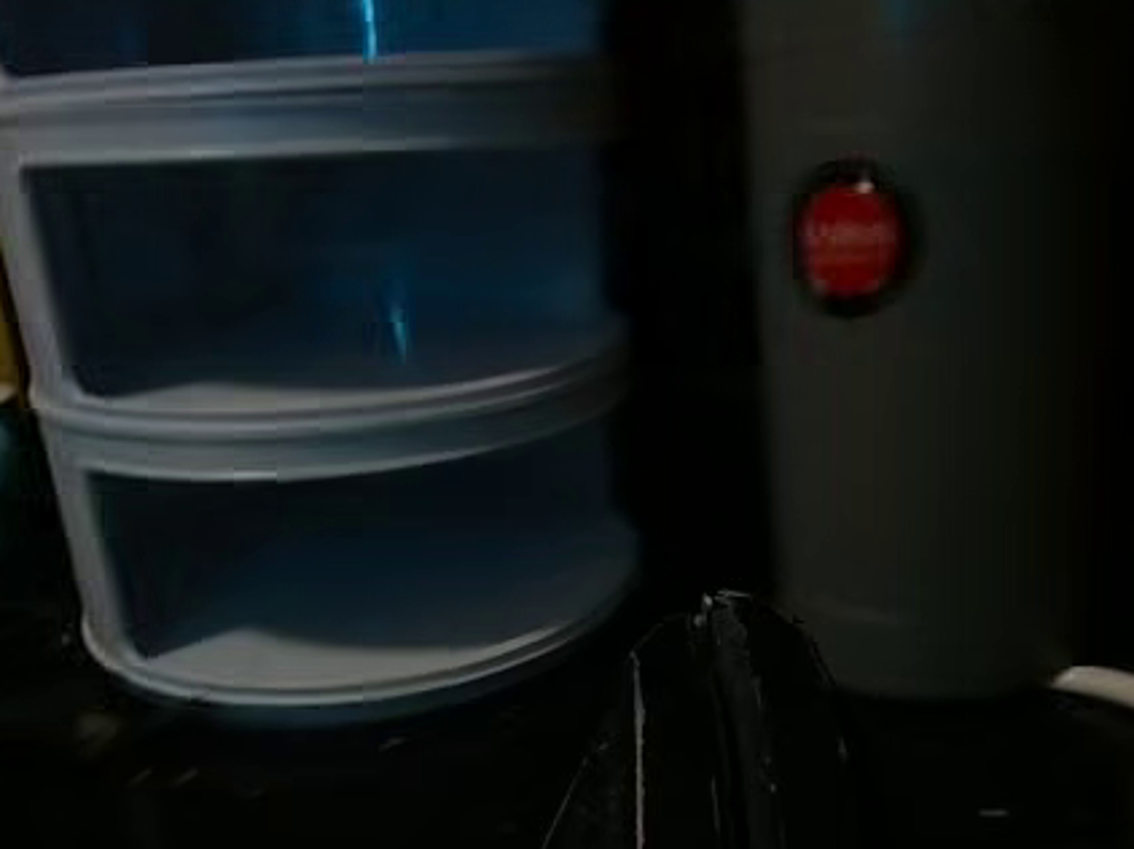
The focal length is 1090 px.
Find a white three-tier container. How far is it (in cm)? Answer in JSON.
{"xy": [288, 90], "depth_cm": 31.5}
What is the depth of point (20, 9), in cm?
34.5
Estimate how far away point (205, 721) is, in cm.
39.0
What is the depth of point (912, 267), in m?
0.328
